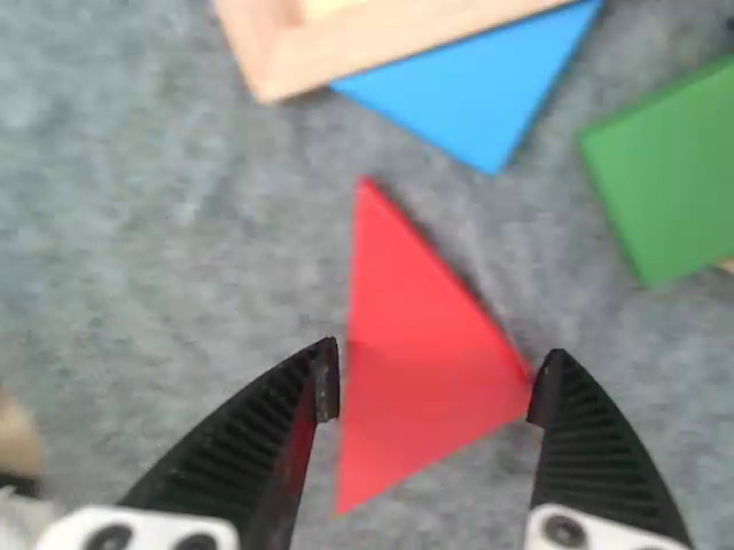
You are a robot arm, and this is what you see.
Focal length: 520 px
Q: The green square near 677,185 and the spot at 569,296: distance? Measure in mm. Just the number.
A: 35
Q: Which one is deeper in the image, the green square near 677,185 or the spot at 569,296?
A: spot at 569,296
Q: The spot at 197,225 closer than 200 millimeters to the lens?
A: Yes
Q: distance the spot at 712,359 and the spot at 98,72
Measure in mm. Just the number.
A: 160
